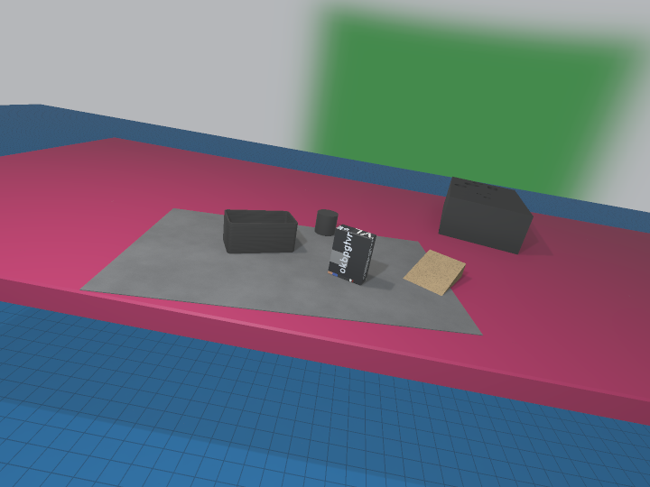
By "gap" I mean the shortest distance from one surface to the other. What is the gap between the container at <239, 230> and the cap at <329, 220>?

5.6 cm.

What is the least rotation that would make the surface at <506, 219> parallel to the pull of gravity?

0 degrees.

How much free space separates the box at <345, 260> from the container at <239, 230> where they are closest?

6.0 cm.

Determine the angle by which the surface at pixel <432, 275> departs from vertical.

75 degrees.

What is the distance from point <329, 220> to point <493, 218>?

27.8 cm.

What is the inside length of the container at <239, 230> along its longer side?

8.1 cm.

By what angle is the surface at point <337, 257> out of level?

90 degrees.

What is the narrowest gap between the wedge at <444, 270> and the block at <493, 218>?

14.3 cm.

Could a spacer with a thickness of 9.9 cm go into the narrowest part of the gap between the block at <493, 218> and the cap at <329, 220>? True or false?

True.

